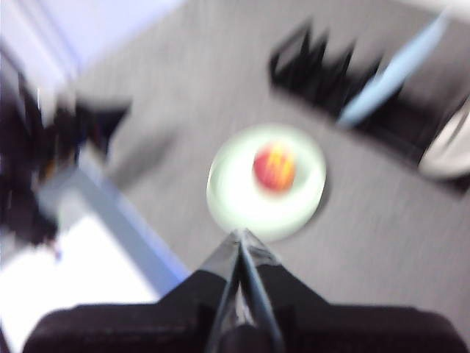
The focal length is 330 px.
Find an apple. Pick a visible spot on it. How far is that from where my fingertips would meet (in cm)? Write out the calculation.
Where the fingertips would meet: at (240, 239), depth ≈ 13.4 cm
Apple: at (275, 166), depth ≈ 51.8 cm
Ahead = object depth - fingertip depth = 51.8 - 13.4 = 38.4 cm
Right of the fingertips ≈ 5.5 cm
Down from the fingertips ≈ -4.0 cm
Distance = √(ahead² + right² + down²) = √(38.4² + 5.5² + (-4.0)²) = 39.0 cm
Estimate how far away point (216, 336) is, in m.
0.08
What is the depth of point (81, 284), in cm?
53.1
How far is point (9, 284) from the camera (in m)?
0.55
